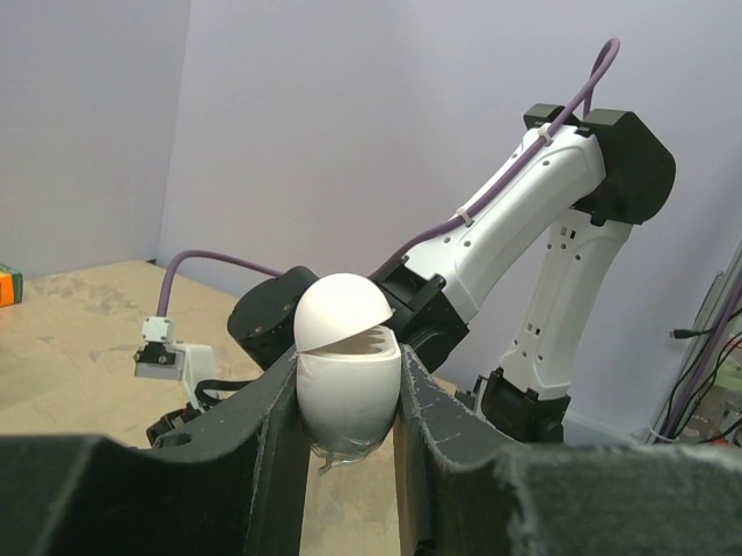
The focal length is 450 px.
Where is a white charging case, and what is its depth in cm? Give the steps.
Position in the image: (344, 377)
Endpoints: (343, 273), (353, 462)
Span in the image = √((353 - 343)² + (462 - 273)²) = 189 px
Real span ≈ 5.2 cm
Depth = focal length · real span / span in the image = 450 · 5.2 / 189 = 12.4 cm
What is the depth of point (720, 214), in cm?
66.5
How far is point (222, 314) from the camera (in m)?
0.801
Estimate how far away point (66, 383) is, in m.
0.518
